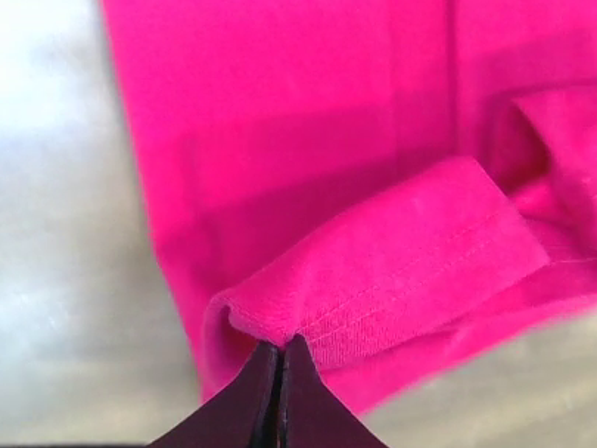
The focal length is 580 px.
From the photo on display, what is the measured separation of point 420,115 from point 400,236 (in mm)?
85

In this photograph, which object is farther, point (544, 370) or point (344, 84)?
point (544, 370)

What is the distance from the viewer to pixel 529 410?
0.288 meters

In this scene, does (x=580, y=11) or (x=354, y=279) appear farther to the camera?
(x=580, y=11)

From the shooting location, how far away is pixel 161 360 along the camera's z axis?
23.0 cm

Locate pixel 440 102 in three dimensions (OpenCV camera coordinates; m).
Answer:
(0.056, -0.047, 0.230)

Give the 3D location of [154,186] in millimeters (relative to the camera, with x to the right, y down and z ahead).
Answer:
(-52, -13, 213)

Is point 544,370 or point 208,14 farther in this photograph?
point 544,370

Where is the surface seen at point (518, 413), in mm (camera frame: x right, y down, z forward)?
(113, 97, 286)

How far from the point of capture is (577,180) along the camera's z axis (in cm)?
18.5

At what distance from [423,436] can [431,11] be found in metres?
0.191

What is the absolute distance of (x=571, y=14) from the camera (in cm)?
23.9

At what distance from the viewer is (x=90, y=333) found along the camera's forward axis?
8.69 inches

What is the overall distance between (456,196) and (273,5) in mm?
96

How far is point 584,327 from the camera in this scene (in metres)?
0.284

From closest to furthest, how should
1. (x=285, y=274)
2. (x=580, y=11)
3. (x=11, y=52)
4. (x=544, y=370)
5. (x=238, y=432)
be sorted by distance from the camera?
1. (x=238, y=432)
2. (x=285, y=274)
3. (x=11, y=52)
4. (x=580, y=11)
5. (x=544, y=370)

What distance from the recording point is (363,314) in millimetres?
156

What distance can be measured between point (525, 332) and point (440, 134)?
0.366ft

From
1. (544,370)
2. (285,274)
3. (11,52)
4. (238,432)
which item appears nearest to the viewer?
(238,432)

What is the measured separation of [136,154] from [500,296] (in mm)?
137

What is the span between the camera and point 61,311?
0.708ft

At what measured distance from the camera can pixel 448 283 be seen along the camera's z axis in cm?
16.5

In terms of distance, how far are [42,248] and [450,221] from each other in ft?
0.471
